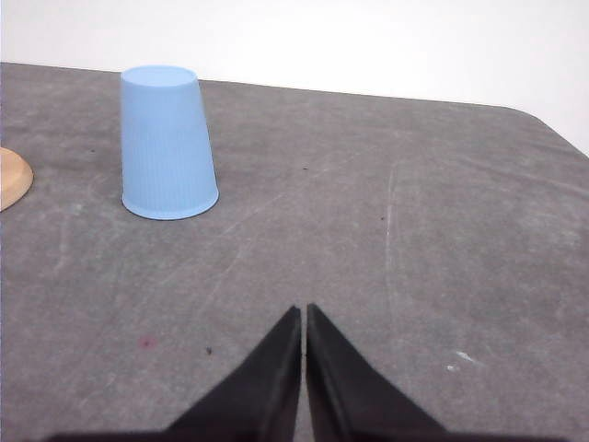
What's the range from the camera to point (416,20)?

63.5 centimetres

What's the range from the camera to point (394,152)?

50.8 centimetres

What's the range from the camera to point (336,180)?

43.5 centimetres

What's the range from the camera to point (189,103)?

32.0 centimetres

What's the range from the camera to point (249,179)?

42.2 centimetres

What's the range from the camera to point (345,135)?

54.0 centimetres

